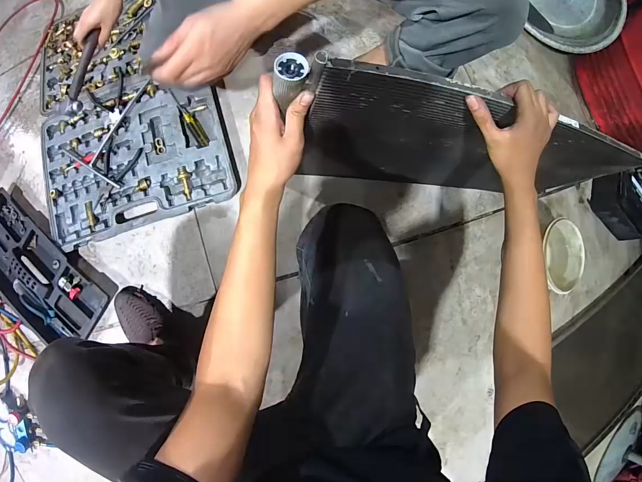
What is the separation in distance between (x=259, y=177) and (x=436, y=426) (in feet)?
2.616

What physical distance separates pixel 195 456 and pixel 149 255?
53.4 cm

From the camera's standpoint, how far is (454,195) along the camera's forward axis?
825 mm

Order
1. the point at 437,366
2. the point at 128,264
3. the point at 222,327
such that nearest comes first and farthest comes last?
the point at 222,327
the point at 128,264
the point at 437,366

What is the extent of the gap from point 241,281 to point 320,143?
288mm

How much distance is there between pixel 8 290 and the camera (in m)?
0.581

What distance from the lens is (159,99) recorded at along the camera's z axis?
0.681 m

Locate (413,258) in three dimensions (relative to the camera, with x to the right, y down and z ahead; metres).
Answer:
(0.220, 0.042, 0.793)

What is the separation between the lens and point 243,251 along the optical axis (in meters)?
0.367

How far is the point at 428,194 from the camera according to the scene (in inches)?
32.12

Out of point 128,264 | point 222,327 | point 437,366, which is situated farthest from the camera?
point 437,366

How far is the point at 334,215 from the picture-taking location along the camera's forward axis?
1.745 feet

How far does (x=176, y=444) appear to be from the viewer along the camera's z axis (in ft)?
0.845

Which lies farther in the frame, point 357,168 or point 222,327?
point 357,168

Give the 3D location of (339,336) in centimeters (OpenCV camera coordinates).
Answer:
(2.6, 12.6, 44.6)

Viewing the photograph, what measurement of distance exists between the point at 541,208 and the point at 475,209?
11.19 inches

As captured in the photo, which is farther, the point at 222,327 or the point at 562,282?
the point at 562,282

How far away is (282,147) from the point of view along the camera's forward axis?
14.38 inches

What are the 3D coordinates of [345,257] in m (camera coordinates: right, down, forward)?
(0.036, 0.023, 0.496)

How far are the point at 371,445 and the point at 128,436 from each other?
294 mm

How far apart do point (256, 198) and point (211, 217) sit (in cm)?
37.0

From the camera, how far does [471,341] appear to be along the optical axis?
81.4 centimetres
